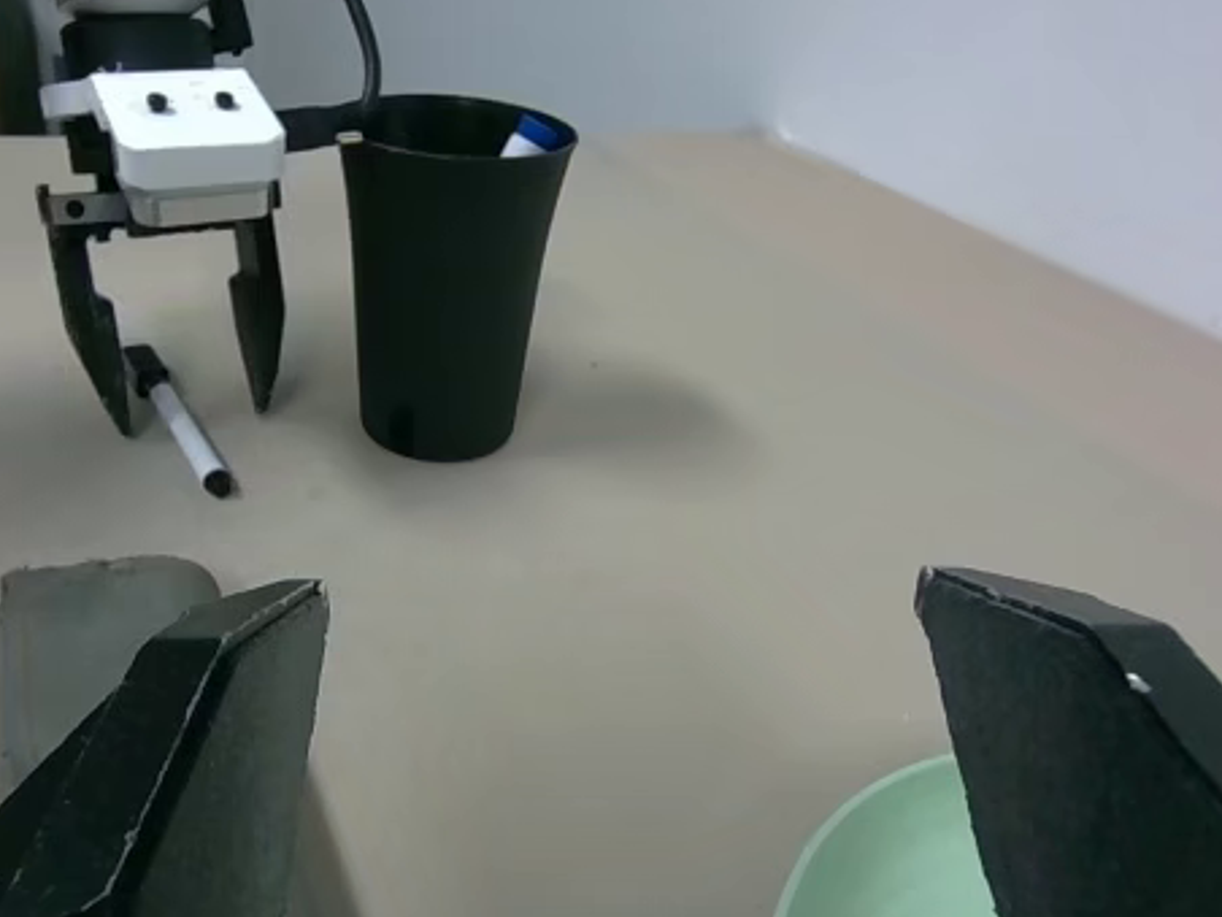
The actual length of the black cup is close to 12.8 centimeters.
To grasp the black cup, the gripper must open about 5.8 centimeters.
